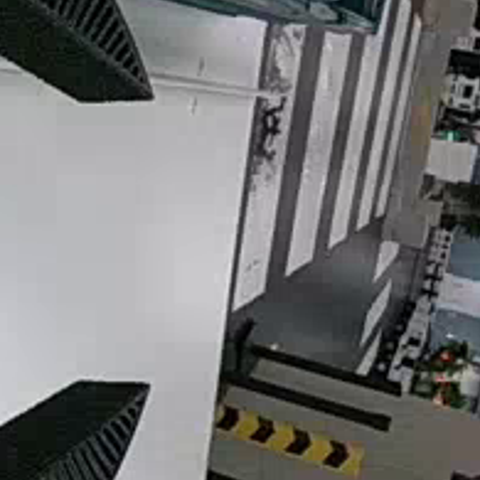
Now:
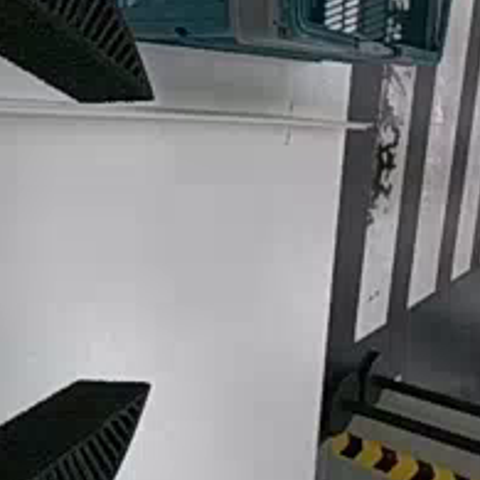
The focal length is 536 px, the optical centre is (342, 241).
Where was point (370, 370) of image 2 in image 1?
[247, 340]
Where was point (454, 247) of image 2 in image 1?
[332, 216]
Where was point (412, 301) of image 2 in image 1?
[290, 269]
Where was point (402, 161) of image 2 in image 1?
[287, 127]
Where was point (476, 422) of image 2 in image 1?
[350, 388]
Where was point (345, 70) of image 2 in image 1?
[260, 28]
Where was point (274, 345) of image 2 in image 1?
[169, 343]
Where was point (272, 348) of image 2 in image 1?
[166, 346]
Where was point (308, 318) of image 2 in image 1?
[207, 309]
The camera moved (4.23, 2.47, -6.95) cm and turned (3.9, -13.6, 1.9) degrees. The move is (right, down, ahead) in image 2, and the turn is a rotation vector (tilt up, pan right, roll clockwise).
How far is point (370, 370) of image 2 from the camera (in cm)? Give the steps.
Match in image 1: (247, 340)
Lens distortion: small
Without the rotation = (247, 340) rotated by (-3.9, 13.6, -1.9) degrees = (379, 378)
Disparity in x = 379 - 370 = 9 px, too small to triangulate
Estimated depth ≈ 298.5 cm
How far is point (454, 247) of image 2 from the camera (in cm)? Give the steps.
Match in image 1: (332, 216)
Lens distortion: small
Without the rotation = (332, 216) rotated by (-3.9, 13.6, -1.9) degrees = (461, 251)
Disparity in x = 461 - 454 = 7 px, too small to triangulate
Estimated depth ≈ 417.3 cm
